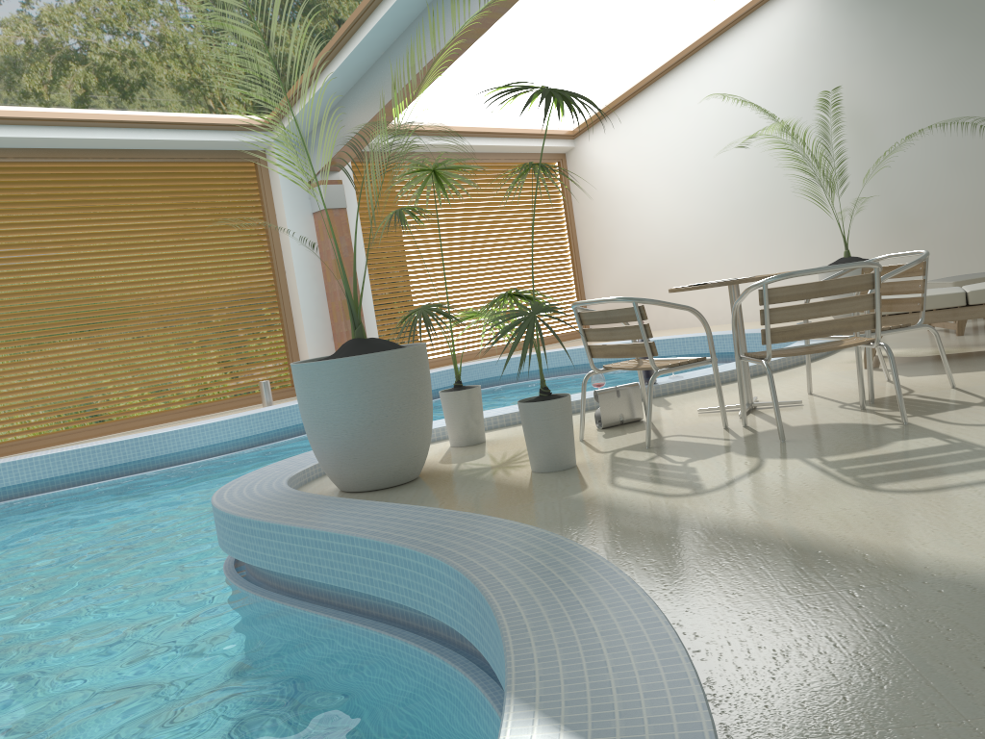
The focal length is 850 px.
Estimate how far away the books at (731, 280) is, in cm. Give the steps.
Edge pixels: (709, 283), (761, 276)
Physical span ≈ 28.3 cm
Span in the image = √((761 - 709)² + (283 - 276)²) = 52 px
Depth = focal length × physical span / span in the image = 850 × 28.3 / 52 = 462.6 cm
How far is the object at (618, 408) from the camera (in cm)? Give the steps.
Edge pixels: (595, 414), (642, 404)
Physical span ≈ 27.7 cm
Span in the image = √((642 - 595)² + (414 - 404)²) = 48 px
Depth = focal length × physical span / span in the image = 850 × 27.7 / 48 = 490.5 cm
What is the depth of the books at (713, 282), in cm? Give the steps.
Edge pixels: (691, 287), (738, 280)
Physical span ≈ 26.4 cm
Span in the image = √((738 - 691)² + (287 - 280)²) = 48 px
Depth = focal length × physical span / span in the image = 850 × 26.4 / 48 = 467.5 cm
